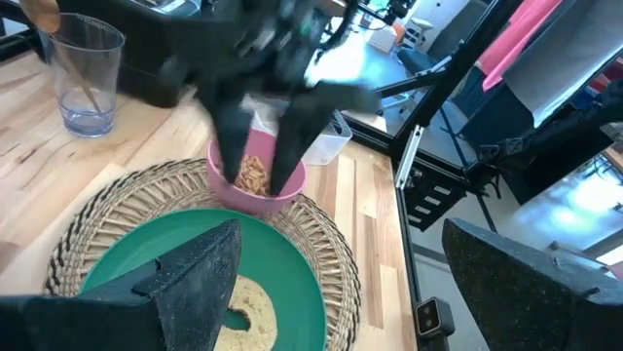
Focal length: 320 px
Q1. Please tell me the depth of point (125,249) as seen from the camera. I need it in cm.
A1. Approximately 33.9 cm.

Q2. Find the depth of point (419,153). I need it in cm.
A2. 83.2 cm, roughly.

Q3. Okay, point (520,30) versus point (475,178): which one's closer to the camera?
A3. Point (475,178).

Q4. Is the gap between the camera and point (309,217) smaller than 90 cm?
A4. yes

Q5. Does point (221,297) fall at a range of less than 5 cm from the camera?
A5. no

